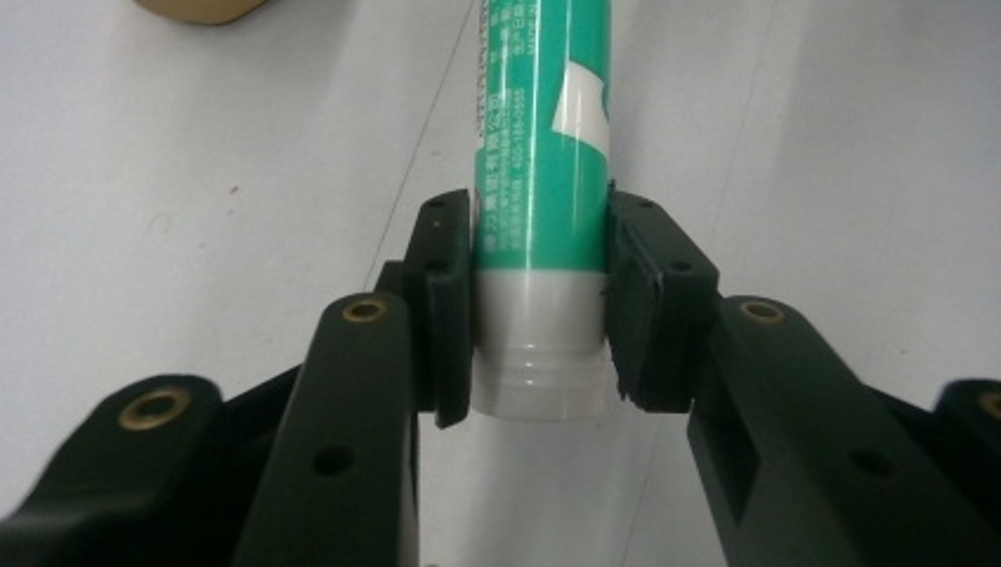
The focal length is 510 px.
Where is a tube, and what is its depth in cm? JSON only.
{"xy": [544, 38], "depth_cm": 8.1}
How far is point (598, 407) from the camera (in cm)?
8.5
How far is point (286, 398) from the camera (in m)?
0.069
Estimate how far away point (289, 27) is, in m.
0.169
